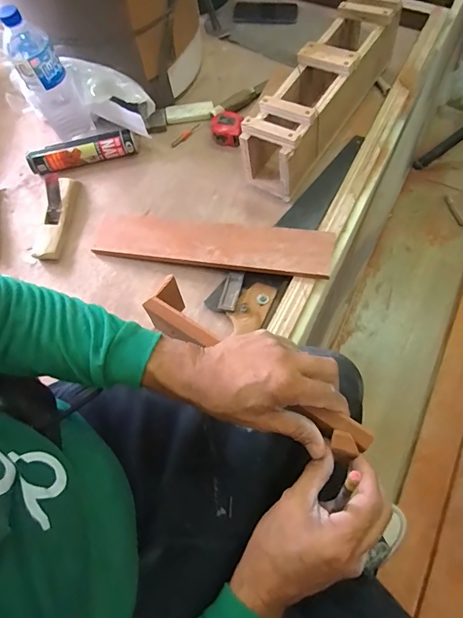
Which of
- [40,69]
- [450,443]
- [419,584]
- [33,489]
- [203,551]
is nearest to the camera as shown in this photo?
[33,489]

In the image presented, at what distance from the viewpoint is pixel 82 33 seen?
697mm

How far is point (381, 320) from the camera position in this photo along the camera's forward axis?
1.006 m

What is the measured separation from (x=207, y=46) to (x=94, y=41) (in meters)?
0.299

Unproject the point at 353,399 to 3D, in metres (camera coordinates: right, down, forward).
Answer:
(0.155, 0.115, 0.511)

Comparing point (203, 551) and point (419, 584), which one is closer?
point (203, 551)

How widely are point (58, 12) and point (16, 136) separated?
0.303 metres

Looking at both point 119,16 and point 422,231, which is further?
point 422,231

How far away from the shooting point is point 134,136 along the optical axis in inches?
31.49

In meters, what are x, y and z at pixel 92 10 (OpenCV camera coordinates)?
(-0.233, -0.503, 0.655)

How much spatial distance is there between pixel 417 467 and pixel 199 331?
680 mm

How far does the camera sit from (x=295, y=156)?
64.6 cm

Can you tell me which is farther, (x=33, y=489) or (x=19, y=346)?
(x=19, y=346)

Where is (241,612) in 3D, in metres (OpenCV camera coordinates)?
(0.009, 0.268, 0.365)

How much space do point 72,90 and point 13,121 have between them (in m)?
0.236

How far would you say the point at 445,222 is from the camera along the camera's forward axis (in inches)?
43.21

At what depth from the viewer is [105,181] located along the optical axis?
794mm

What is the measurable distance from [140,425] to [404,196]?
3.397ft

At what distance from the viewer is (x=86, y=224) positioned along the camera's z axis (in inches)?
29.95

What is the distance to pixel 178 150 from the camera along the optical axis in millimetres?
818

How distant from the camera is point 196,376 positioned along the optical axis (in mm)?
382

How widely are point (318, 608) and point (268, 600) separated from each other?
0.065m

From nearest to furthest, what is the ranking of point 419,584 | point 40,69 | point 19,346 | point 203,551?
point 19,346 < point 203,551 < point 40,69 < point 419,584
